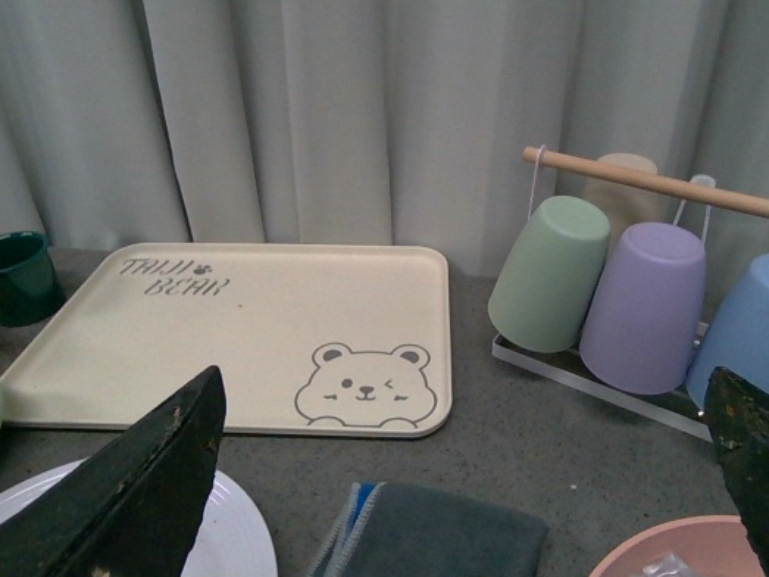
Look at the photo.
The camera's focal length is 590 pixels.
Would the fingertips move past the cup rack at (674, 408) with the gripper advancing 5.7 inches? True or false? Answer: false
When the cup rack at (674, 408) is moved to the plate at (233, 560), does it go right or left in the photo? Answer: left
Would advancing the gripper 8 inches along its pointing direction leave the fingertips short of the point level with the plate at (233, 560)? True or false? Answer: false
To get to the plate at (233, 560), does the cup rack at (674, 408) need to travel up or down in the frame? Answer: down
